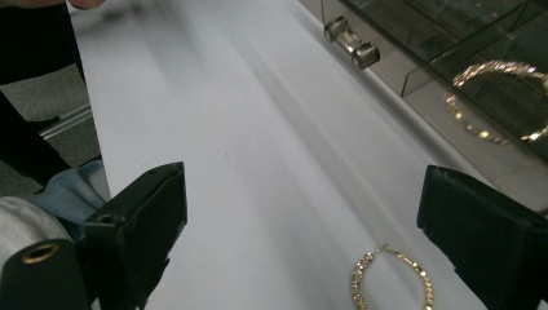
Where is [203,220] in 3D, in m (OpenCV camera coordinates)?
(-0.050, 0.046, 0.200)

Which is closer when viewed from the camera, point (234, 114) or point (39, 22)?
point (234, 114)

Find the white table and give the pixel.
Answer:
(246, 129)

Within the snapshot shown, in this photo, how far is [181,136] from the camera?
24.0 centimetres

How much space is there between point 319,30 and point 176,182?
0.237 meters

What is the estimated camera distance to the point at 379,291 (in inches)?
6.28

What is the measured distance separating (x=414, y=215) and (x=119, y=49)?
33.2 centimetres

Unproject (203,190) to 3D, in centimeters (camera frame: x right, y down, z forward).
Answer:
(-5.3, 2.7, 21.1)

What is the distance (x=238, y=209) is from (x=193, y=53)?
0.178m

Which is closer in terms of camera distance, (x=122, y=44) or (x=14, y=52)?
(x=122, y=44)

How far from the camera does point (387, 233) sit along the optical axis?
0.569 ft

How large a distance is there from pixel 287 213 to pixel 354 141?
7.3 cm

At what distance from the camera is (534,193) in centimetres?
16.8

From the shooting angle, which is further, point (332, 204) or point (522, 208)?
point (332, 204)

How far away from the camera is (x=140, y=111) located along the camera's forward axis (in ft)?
0.858

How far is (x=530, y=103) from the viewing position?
0.170 m

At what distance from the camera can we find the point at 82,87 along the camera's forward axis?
1420 millimetres

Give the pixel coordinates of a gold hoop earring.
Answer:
(390, 278)

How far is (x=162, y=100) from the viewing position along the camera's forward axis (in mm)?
264
